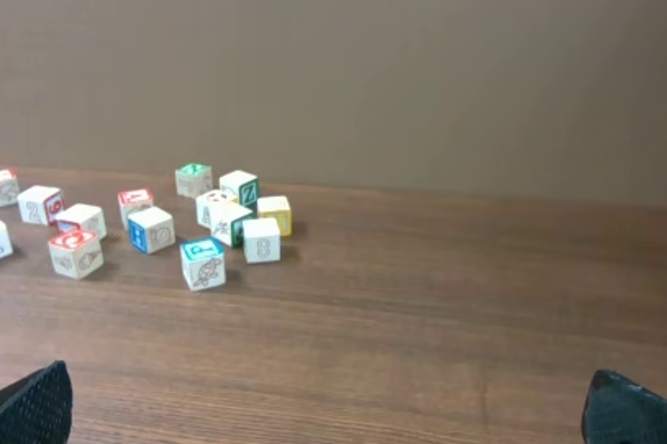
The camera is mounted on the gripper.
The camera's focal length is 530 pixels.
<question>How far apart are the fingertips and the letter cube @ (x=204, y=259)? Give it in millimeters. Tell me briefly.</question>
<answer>Around 347 mm to the letter cube @ (x=204, y=259).</answer>
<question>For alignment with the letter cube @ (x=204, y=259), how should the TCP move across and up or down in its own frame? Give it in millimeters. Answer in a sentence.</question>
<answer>Shift 101 mm left and 150 mm down.</answer>
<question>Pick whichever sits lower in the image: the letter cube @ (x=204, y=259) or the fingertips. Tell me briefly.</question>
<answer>In the image, the fingertips appear lower than the letter cube @ (x=204, y=259).</answer>
